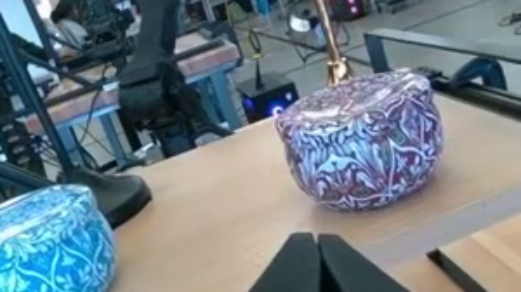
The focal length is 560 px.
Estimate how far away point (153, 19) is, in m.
0.75
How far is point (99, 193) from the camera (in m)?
0.30
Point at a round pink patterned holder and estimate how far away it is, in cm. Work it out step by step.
Position in the image: (360, 131)
Edge pixels: (290, 167), (439, 120)
Size in the image = √((439 - 290)² + (167 - 120)²) = 156 px
Real size ≈ 5.8 cm
Depth = focal length × real size / size in the image = 560 × 5.8 / 156 = 20.8 cm
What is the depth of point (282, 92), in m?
2.85
